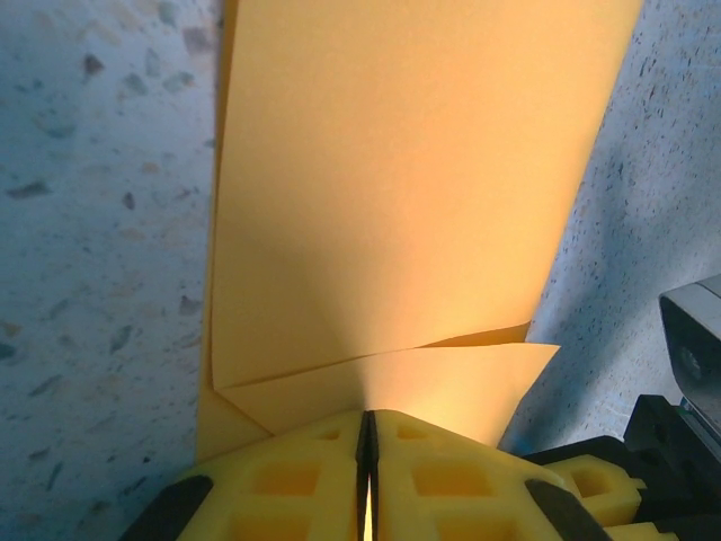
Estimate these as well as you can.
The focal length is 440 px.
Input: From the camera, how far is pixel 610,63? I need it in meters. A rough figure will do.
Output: 0.12
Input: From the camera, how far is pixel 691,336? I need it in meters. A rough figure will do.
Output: 0.12
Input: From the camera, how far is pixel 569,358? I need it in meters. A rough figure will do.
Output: 0.18
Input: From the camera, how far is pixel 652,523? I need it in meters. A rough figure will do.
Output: 0.13
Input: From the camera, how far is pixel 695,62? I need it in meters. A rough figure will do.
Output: 0.17
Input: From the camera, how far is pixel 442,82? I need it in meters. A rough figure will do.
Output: 0.08
